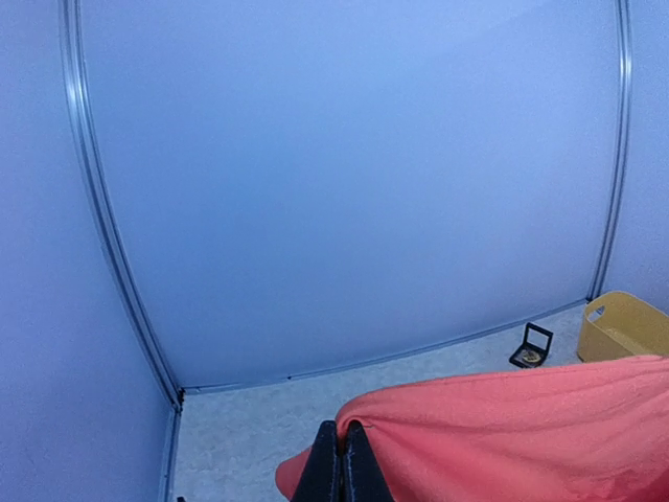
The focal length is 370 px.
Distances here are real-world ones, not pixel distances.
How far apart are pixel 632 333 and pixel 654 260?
19.6 centimetres

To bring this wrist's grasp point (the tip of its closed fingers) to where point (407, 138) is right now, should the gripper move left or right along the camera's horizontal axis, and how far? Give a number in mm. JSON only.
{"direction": "right", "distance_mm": 130}

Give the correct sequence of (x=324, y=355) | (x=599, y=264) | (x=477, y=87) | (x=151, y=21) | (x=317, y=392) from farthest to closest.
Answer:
(x=599, y=264) → (x=324, y=355) → (x=317, y=392) → (x=477, y=87) → (x=151, y=21)

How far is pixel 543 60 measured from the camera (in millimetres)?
628

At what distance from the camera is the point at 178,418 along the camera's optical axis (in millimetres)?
719

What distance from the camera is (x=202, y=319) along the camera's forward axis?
2.349 feet

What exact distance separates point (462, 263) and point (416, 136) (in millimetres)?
302

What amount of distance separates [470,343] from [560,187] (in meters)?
0.436

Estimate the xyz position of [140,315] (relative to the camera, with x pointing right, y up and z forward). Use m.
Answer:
(-0.391, -0.128, 0.664)

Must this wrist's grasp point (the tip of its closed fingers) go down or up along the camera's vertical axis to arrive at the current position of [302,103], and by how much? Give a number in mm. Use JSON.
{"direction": "up", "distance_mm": 302}

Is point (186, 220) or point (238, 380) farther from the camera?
point (238, 380)

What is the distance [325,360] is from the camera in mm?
819

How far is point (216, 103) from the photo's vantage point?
560 millimetres

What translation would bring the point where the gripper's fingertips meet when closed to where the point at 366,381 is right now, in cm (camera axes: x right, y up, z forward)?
(6.5, -22.9, 67.0)

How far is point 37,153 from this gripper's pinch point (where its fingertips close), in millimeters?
538

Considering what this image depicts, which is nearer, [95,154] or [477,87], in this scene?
[95,154]

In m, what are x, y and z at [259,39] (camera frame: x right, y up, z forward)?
(-0.124, 0.348, 0.529)

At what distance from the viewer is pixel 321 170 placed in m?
0.645

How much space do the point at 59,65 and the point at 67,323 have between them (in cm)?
40.7

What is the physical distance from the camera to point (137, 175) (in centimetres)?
57.7

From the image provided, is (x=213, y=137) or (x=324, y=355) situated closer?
(x=213, y=137)

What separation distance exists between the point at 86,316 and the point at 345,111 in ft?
1.801

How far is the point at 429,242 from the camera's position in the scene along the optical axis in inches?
29.37

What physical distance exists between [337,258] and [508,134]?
440 mm

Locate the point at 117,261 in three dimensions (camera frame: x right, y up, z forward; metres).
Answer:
(-0.405, -0.019, 0.606)

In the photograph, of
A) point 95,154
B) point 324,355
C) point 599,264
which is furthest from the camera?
point 599,264

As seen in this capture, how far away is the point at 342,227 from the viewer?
0.696m
